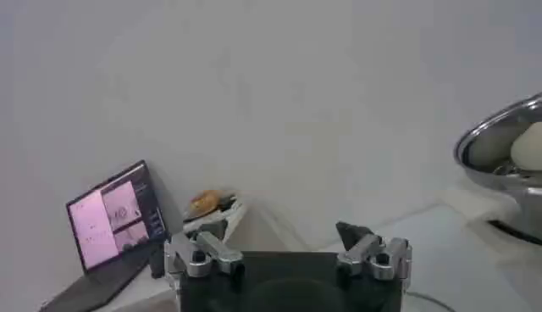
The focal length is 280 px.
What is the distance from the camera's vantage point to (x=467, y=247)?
1.685ft

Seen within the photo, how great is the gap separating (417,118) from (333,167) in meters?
0.226

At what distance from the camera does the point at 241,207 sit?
0.748 metres

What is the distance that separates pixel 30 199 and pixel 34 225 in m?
0.100

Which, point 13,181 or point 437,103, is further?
point 13,181

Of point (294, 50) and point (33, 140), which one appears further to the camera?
point (33, 140)

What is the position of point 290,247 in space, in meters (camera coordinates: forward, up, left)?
(0.812, -0.263, -0.063)

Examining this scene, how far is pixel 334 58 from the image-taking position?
655 mm

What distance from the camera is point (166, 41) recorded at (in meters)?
0.747

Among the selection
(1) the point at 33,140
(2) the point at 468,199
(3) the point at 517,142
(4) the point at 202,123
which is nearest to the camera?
(2) the point at 468,199

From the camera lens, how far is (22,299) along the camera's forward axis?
1127 millimetres

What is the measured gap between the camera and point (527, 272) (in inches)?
12.51

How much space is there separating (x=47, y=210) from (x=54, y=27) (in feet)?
2.039

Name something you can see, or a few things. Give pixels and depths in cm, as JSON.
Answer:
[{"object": "laptop", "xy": [113, 220], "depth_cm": 86.7}]

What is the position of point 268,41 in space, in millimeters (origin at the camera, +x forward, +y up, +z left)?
(684, 281, 3)

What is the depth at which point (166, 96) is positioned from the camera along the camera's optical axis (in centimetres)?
78.6

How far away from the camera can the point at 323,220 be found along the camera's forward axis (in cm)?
76.7

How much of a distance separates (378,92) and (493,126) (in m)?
0.273
